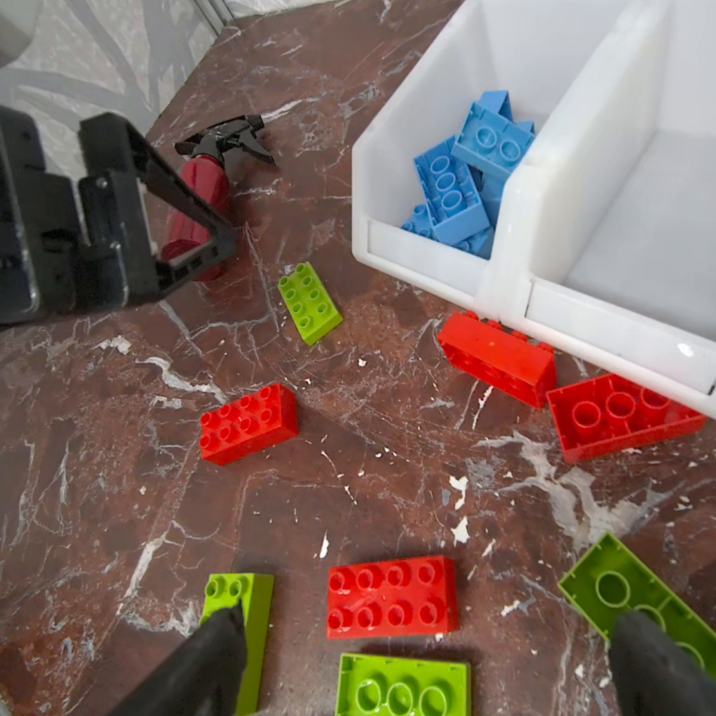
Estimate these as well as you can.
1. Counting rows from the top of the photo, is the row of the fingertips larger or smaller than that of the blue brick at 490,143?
The row number is larger for the fingertips.
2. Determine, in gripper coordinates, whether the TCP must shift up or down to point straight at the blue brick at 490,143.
In gripper coordinates, pointing straight at the blue brick at 490,143 requires the gripper to move up.
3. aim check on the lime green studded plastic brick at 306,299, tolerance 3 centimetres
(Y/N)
N
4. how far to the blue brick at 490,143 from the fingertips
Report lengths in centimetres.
Straight-line range from the fingertips to the blue brick at 490,143: 25.6 centimetres.
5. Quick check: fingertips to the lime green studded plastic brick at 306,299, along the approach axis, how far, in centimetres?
Counting only the direction the gripper points, the lime green studded plastic brick at 306,299 is ahead of the jaw tips by 26.2 centimetres.
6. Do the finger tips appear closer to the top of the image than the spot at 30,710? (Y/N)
Y.
